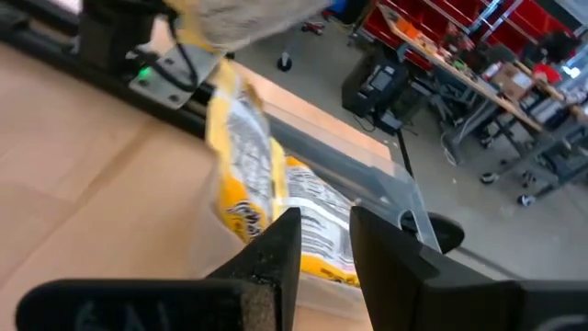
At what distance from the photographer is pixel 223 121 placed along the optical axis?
6.32 inches

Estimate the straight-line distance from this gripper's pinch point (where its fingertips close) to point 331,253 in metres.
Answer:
0.107

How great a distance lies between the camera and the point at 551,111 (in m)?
2.747

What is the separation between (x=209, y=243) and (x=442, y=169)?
293.3cm

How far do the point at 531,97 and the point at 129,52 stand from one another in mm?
3800

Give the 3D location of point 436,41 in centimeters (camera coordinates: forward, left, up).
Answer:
(272.6, -131.7, 116.8)

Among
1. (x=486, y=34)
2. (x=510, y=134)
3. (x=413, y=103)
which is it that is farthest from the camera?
(x=486, y=34)

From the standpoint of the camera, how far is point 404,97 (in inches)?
99.85

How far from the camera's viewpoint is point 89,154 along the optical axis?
235 millimetres

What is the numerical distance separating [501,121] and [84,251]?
428.3cm

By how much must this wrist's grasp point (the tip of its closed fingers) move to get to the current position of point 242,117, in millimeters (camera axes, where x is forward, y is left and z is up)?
(71, 42, 49)

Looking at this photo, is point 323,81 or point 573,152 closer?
point 323,81

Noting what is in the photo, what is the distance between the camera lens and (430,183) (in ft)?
8.103

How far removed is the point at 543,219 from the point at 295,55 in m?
3.177

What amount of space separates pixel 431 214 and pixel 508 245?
2.695 meters

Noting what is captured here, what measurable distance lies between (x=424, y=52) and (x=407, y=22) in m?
0.469

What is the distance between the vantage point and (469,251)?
2.072 metres

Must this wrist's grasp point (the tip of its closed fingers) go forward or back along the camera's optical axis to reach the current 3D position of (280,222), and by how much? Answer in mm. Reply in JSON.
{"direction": "back", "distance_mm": 19}

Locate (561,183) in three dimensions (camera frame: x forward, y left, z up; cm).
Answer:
(316.7, -288.4, -16.5)

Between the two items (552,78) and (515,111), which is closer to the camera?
(515,111)

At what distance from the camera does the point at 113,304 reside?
0.115 feet

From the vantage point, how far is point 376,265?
0.259 ft

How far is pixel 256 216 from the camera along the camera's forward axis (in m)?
0.157

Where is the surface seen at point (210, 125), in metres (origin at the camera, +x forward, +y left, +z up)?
(0.151, 0.043, 0.022)

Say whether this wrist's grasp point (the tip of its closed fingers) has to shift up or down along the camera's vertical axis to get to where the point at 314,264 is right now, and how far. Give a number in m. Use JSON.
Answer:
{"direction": "down", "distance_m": 0.044}

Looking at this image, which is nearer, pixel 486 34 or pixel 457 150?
pixel 457 150

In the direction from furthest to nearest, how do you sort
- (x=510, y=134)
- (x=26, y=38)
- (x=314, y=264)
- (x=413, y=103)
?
(x=510, y=134), (x=413, y=103), (x=26, y=38), (x=314, y=264)
